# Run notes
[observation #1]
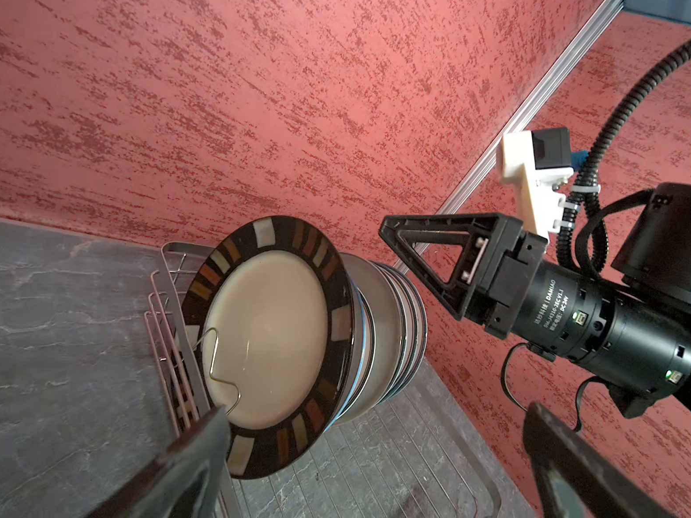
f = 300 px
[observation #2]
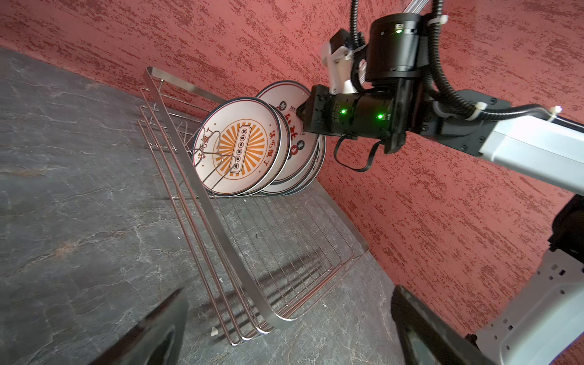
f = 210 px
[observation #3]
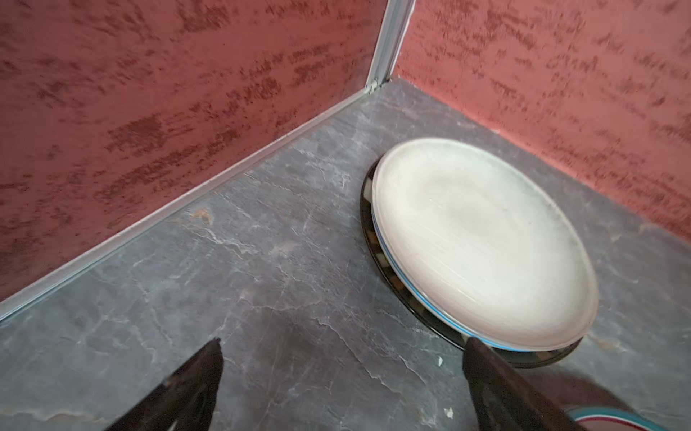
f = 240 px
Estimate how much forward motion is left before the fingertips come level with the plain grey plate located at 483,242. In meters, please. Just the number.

0.126

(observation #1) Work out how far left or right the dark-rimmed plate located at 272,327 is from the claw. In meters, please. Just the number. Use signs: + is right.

-0.100

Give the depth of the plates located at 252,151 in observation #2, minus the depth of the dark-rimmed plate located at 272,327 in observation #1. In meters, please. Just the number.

0.070

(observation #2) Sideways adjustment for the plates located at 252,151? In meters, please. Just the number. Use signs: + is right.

-0.061

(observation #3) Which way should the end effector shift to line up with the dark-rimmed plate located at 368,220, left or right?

right

